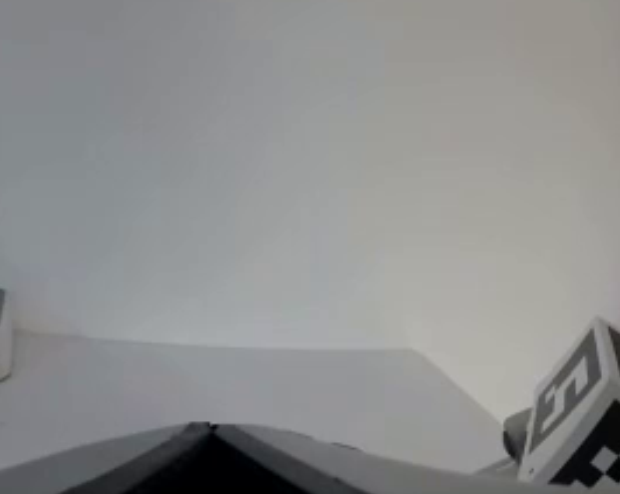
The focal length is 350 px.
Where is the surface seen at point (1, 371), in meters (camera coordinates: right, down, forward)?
(-0.326, 0.140, 0.271)

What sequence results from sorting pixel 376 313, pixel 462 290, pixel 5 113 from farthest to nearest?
pixel 462 290, pixel 376 313, pixel 5 113

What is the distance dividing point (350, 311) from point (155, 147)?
14.48 inches

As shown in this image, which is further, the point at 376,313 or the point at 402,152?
the point at 376,313

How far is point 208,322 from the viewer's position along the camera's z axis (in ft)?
1.539

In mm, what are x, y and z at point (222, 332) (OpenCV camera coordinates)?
(-120, 122, 480)

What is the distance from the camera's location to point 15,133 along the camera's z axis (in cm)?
31.0

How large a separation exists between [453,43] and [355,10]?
16.8 centimetres

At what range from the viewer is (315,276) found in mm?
510

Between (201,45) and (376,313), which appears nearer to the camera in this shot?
(201,45)

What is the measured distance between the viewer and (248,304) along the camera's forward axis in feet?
1.585

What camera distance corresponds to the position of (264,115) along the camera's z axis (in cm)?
42.4

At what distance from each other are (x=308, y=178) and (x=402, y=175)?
14.5 cm

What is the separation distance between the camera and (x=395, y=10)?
45.4 cm

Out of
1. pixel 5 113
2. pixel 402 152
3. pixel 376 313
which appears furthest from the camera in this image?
pixel 376 313

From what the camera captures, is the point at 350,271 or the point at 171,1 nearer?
the point at 171,1

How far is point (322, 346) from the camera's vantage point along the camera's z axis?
0.548 m

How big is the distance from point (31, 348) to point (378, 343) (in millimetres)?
525

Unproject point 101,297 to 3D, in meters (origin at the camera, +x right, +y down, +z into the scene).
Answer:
(-0.270, 0.067, 0.402)

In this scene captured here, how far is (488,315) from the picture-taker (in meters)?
0.679

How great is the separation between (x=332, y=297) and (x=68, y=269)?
374mm

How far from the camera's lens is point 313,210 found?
1.581 ft

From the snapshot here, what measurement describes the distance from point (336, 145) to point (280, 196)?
0.102 metres
